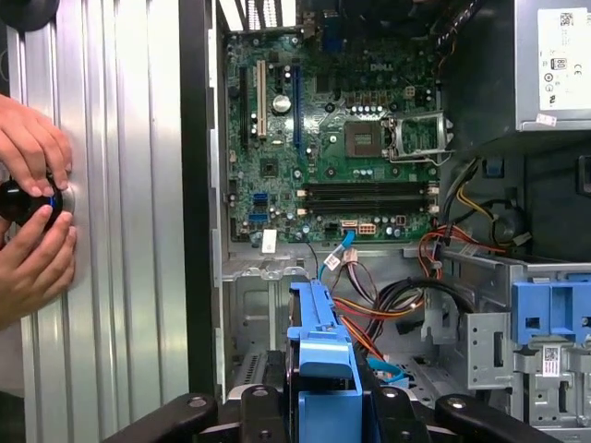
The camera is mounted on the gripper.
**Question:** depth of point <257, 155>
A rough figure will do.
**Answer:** 43 cm

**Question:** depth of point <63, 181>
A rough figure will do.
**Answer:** 43 cm

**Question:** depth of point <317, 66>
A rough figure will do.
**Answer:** 42 cm

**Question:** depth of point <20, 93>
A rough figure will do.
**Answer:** 44 cm

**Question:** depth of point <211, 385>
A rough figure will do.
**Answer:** 28 cm

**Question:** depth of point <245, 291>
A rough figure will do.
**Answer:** 44 cm

